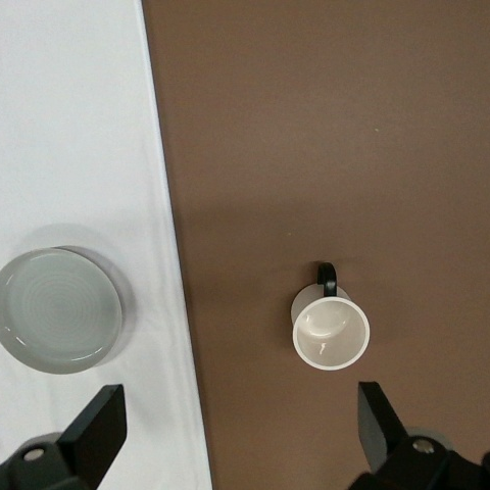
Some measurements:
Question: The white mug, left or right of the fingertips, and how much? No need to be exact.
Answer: 10 cm to the right.

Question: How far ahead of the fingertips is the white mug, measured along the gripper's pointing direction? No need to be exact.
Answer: 39 cm.

